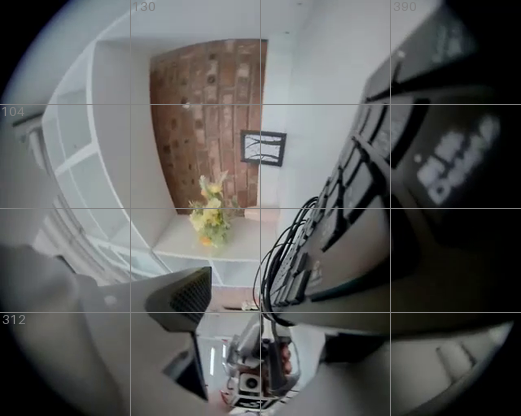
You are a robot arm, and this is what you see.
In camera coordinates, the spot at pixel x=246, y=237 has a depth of 18.2 in.
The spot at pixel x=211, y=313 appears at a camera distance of 70.2 in.
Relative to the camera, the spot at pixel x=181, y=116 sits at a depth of 14.5 in.
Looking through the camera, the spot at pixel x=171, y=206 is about 20.4 in away.
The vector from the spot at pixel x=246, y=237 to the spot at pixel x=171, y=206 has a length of 15.5 in.
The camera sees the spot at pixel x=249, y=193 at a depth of 23.3 in.
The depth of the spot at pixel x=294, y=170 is 11.3 in.
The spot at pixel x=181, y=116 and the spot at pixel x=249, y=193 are 17.8 in apart.
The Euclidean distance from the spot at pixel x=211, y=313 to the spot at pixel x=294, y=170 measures 107.9 in.
